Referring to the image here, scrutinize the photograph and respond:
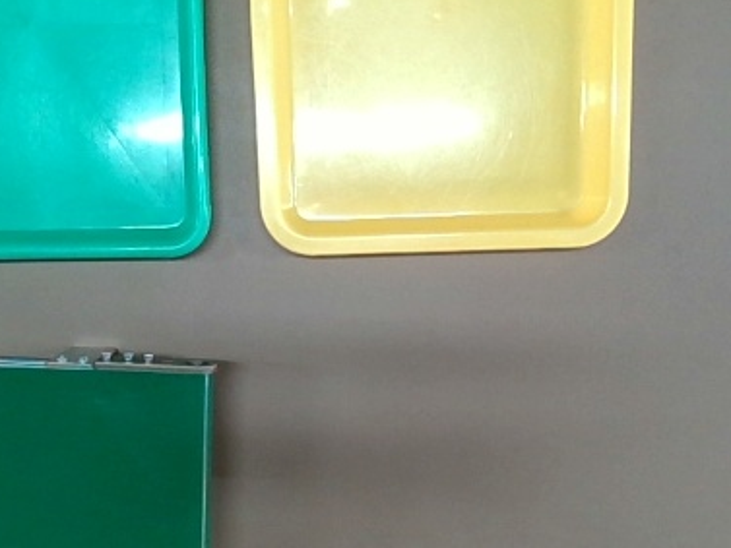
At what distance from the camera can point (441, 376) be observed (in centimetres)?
58.1

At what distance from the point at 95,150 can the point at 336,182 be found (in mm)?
180

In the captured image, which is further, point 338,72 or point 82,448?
point 338,72

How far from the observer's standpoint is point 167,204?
1.838 feet

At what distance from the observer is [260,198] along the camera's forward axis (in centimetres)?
54.8

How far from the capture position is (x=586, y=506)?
59.5 cm

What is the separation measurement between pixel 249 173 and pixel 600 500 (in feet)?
1.24

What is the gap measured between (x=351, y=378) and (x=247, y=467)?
0.358ft

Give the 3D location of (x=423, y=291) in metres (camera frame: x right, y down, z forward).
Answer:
(0.044, 0.014, 0.576)

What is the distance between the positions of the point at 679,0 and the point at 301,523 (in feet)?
1.59

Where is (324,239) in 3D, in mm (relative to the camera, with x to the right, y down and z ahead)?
(-30, -25, 550)

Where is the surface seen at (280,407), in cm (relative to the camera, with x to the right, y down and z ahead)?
(-6.7, 10.4, 57.6)

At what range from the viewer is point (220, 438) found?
1.888ft

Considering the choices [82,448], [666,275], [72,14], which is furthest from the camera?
[666,275]

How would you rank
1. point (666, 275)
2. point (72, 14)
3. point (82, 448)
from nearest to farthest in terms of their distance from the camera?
point (82, 448), point (72, 14), point (666, 275)

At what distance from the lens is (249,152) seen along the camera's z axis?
562 mm

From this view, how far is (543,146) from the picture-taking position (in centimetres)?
57.3

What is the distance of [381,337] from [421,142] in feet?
0.49

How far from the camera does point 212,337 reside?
57.0 cm

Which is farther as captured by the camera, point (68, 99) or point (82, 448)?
point (68, 99)

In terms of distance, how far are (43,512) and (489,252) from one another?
1.227ft

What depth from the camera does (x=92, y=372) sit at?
50.3cm
